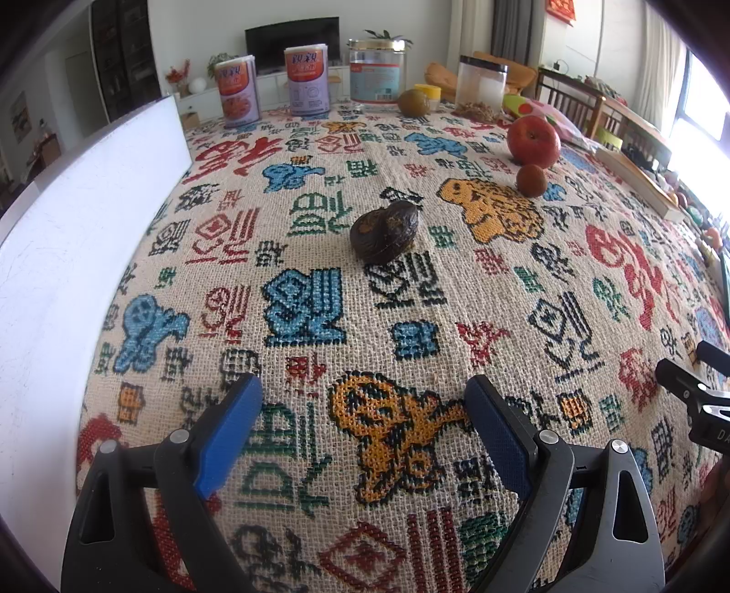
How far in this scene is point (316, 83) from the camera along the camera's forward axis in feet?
1.06

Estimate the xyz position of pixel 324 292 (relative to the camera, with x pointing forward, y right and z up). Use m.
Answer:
(0.150, -0.020, 0.005)

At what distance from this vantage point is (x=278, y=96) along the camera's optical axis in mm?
2032

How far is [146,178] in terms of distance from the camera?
0.18 metres

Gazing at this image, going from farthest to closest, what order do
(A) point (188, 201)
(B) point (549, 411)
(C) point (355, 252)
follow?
(A) point (188, 201) > (C) point (355, 252) > (B) point (549, 411)

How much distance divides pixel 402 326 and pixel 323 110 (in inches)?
15.51

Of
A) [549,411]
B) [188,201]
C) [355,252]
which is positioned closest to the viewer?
[549,411]

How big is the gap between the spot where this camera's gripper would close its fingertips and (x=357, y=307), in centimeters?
3.4

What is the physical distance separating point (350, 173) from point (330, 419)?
20.5 cm

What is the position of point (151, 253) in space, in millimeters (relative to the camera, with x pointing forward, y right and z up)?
(175, -166, 38)

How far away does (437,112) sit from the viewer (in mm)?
388

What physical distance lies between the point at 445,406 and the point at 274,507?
3.27 inches

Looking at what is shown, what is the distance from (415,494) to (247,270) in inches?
5.81

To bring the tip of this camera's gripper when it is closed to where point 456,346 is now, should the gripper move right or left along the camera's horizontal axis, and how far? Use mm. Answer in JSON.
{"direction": "right", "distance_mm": 45}

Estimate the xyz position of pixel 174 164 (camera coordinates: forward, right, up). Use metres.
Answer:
(0.232, -0.207, 0.151)

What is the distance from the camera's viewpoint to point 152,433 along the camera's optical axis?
9.7 cm

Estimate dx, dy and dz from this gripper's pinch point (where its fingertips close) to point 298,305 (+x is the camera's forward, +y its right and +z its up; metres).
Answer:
(0.014, -0.033, 0.033)

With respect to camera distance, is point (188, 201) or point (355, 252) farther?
point (188, 201)

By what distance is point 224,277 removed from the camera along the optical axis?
0.16 meters

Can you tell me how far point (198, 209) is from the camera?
0.21 m

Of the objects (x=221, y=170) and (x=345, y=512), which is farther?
(x=221, y=170)

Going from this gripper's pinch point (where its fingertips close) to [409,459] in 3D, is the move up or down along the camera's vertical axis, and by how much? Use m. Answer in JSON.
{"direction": "down", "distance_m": 0.028}

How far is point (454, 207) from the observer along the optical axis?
0.20m

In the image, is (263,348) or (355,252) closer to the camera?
(263,348)

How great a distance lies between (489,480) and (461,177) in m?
0.24

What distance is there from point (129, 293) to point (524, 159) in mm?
399

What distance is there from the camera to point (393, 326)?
136 mm
